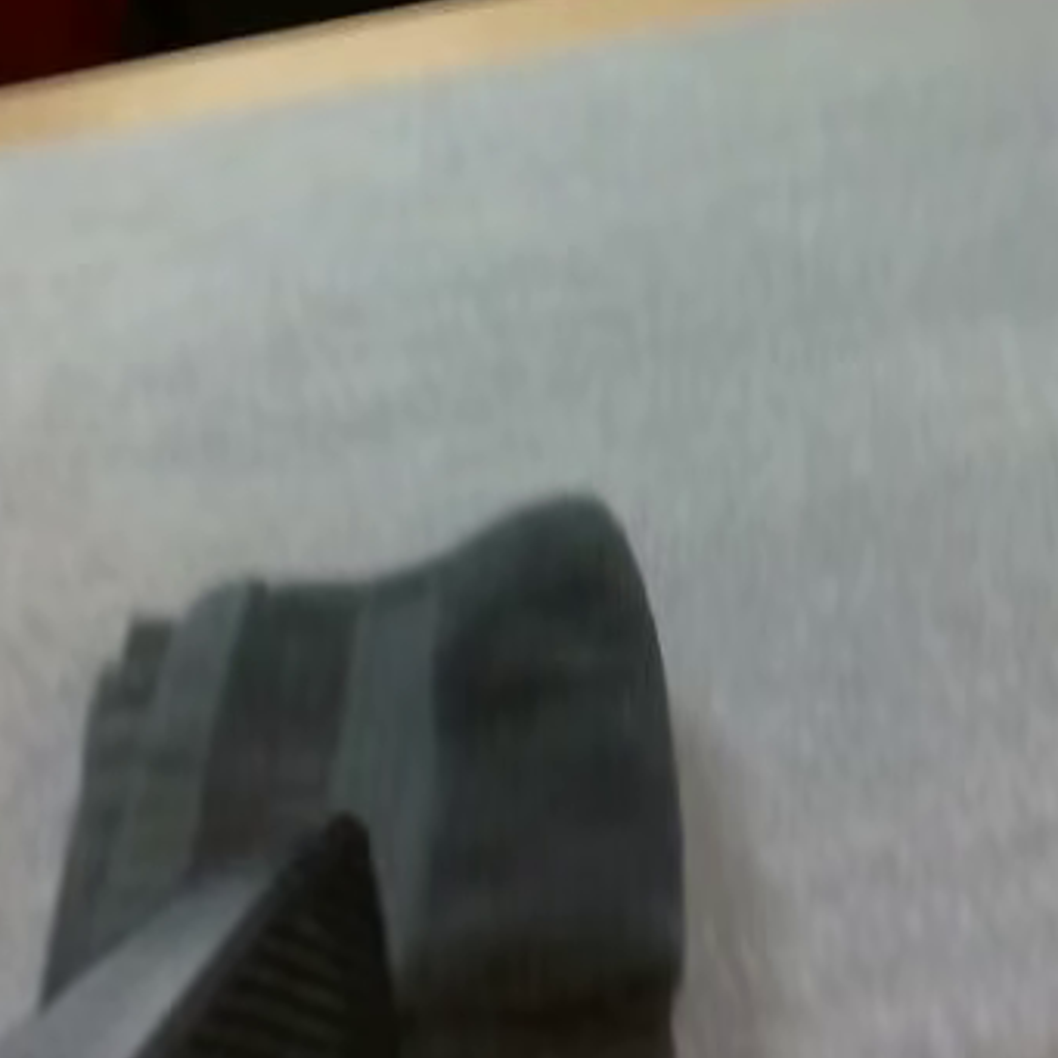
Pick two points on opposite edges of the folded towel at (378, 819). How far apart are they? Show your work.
Actual size: about 14.7 cm
Endpoints: (67, 859), (674, 781)
Size in the image = sqrt((674 - 67)^2 + (859 - 781)^2) = 612 px
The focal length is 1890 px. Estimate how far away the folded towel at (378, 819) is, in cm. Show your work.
Distance = focal length * actual size / size in the image = 1890 * 14.7 / 612 = 45.4 cm
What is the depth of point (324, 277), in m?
0.664
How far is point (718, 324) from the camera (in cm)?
62.2
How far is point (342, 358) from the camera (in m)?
0.630
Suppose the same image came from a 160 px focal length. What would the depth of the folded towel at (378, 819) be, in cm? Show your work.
Distance = focal length * actual size / size in the image = 160 * 14.7 / 612 = 3.8 cm
